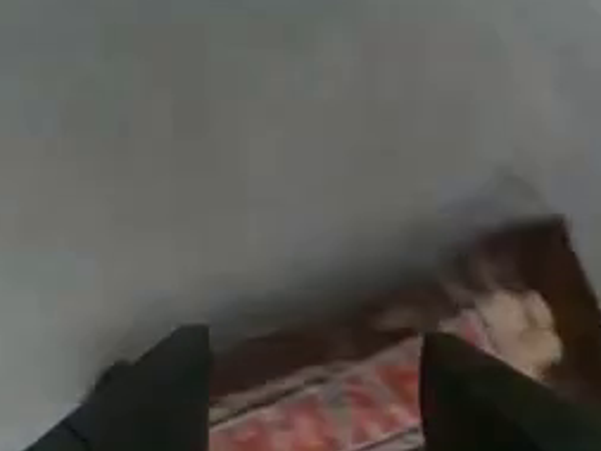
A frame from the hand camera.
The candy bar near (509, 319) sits 13.8cm from the camera.
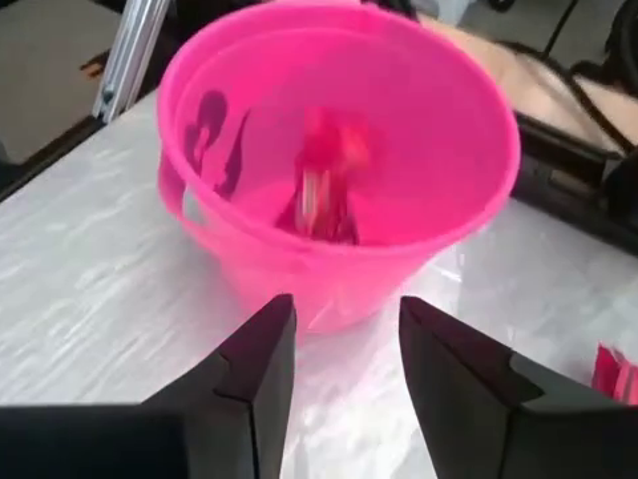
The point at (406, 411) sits 22.8cm from the camera.
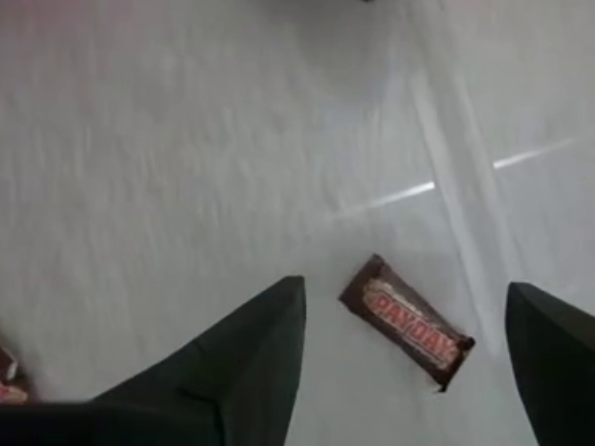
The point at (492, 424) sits 31.6cm from the camera.
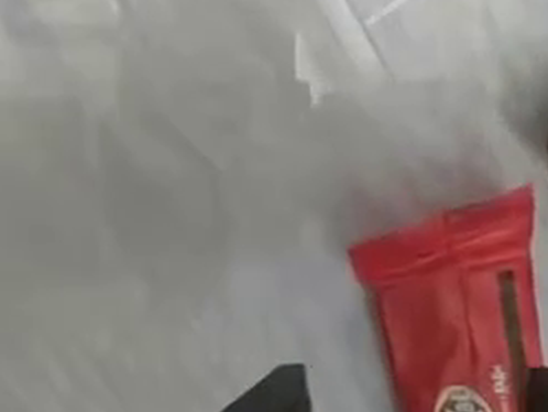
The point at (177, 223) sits 14.4cm from the camera.
